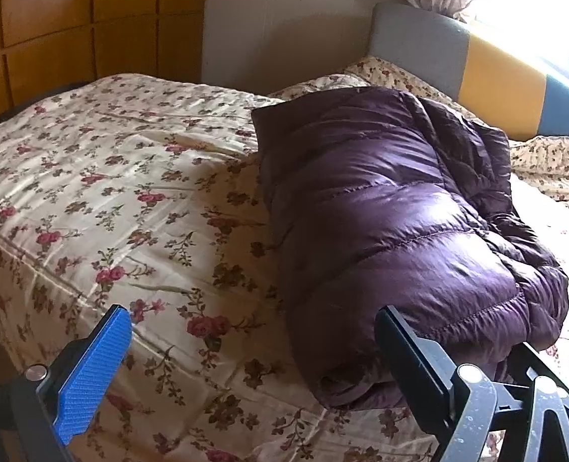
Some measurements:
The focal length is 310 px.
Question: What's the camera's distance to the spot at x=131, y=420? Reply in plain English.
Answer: The photo places the spot at x=131, y=420 at a depth of 17.7 centimetres.

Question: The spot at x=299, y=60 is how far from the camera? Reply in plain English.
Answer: In this image, the depth of the spot at x=299, y=60 is roughly 133.5 centimetres.

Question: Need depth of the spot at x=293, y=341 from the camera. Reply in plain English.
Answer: The depth of the spot at x=293, y=341 is 18.0 centimetres.

